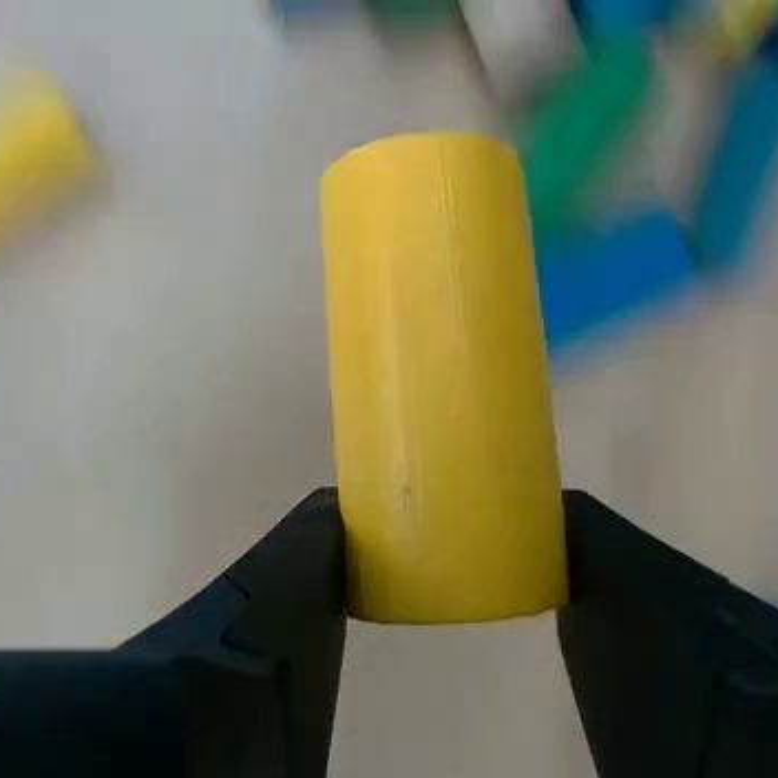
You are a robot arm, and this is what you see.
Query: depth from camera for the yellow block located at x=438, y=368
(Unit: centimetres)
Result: 8.7 centimetres
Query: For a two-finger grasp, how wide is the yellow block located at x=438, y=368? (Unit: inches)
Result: 1.1 inches
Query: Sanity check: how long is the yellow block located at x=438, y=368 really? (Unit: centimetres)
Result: 6.0 centimetres
